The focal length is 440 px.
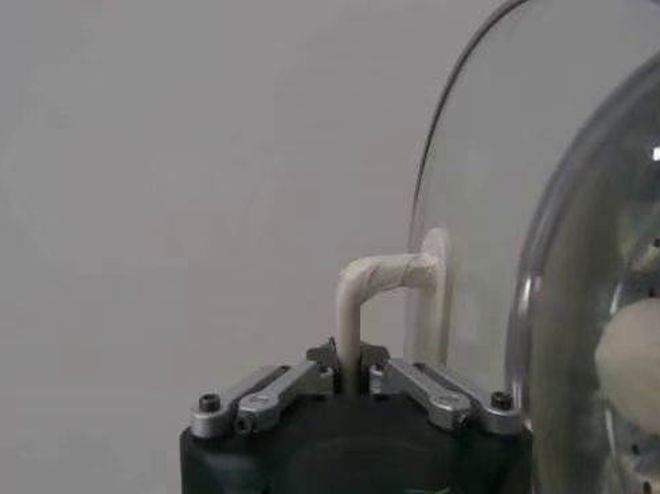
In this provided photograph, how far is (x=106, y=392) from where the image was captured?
0.48 m

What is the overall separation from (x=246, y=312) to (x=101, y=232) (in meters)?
0.18

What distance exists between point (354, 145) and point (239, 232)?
0.16 m

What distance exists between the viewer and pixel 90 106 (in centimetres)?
48.7

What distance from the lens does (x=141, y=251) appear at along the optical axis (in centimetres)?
48.0

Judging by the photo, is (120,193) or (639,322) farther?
(120,193)

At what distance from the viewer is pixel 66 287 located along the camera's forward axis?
48.1 cm

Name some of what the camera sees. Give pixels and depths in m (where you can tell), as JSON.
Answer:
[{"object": "cover", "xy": [492, 202]}, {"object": "plain white wall", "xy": [128, 175], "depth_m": 0.483}]

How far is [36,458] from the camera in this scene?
0.48 m

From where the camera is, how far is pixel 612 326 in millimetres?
261

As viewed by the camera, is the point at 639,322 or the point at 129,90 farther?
the point at 129,90

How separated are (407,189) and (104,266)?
34.7 cm

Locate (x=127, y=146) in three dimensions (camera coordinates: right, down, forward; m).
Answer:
(-0.226, -0.111, 0.485)

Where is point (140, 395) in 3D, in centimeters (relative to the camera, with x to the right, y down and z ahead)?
(-20.9, 16.3, 47.9)

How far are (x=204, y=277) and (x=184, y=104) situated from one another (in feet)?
0.64

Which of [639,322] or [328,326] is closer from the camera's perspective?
[639,322]

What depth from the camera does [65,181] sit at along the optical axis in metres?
0.48

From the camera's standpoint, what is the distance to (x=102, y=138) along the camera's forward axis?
1.591ft
